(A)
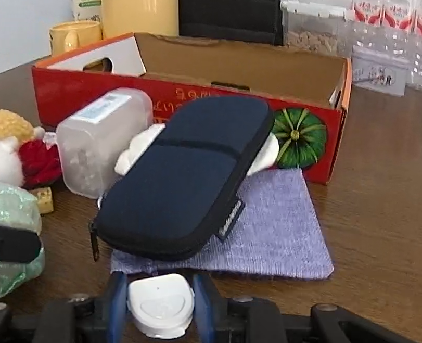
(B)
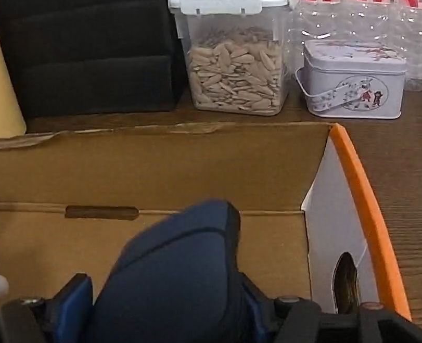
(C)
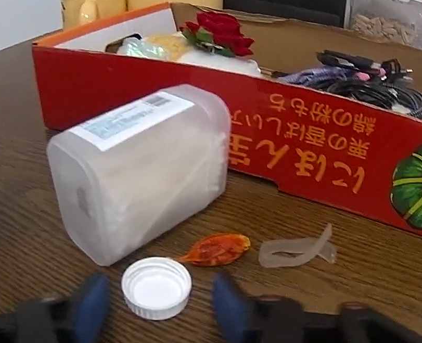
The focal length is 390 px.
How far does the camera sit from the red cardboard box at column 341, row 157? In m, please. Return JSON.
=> {"value_m": 0.212}
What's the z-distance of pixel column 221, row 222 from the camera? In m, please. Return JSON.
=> {"value_m": 0.215}
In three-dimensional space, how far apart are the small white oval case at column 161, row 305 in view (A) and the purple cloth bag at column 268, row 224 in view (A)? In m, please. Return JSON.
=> {"value_m": 0.136}
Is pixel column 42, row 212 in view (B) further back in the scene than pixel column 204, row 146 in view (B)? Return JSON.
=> {"value": true}
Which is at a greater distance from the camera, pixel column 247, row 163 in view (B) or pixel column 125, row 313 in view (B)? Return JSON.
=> {"value": "pixel column 247, row 163 in view (B)"}
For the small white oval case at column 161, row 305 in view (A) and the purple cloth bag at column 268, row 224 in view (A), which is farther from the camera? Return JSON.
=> {"value": "purple cloth bag"}
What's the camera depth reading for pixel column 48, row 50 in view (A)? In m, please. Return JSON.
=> {"value_m": 1.040}
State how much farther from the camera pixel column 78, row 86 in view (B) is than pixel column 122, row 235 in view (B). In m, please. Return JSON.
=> {"value_m": 0.169}
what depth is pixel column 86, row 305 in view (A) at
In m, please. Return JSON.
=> {"value_m": 0.095}
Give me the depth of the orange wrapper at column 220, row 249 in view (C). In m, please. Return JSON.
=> {"value_m": 0.184}
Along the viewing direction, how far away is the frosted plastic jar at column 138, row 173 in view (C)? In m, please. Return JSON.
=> {"value_m": 0.165}
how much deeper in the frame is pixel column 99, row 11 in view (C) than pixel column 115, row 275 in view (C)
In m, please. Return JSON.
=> {"value_m": 0.311}
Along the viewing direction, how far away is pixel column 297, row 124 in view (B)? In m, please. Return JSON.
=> {"value_m": 0.231}
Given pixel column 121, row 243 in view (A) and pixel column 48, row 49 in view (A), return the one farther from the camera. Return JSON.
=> {"value": "pixel column 48, row 49 in view (A)"}
